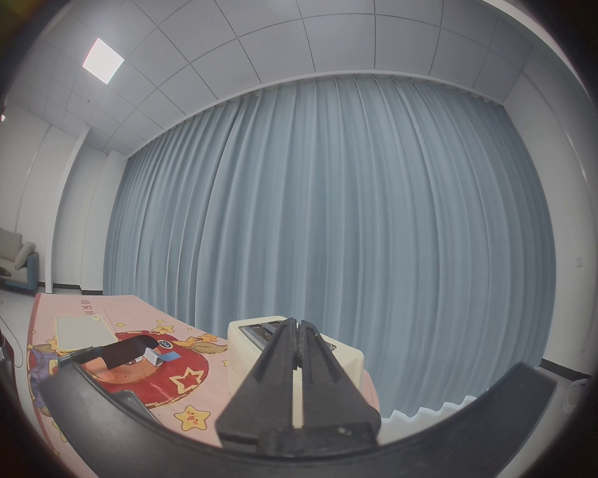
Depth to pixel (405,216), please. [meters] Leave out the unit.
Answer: 0.84
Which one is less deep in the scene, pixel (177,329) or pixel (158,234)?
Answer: pixel (177,329)
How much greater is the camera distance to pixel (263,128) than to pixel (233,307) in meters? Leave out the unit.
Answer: 0.22
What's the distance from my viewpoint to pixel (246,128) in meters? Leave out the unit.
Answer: 1.32
